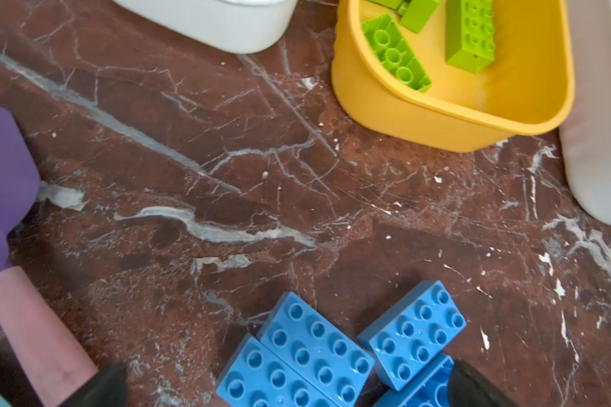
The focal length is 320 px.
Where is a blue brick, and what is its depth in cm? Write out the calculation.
Pixel: (416, 328)
Edges: (375, 366), (451, 300)
Apparent size = √((451 - 375)² + (366 - 300)²) = 101 px
Real size ≈ 6.5 cm
Depth = focal length × real size / apparent size = 320 × 6.5 / 101 = 20.6 cm
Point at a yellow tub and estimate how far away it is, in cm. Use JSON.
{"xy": [470, 111], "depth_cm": 19.1}
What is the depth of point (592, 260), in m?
0.270
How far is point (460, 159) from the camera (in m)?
0.264
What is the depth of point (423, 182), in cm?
25.1
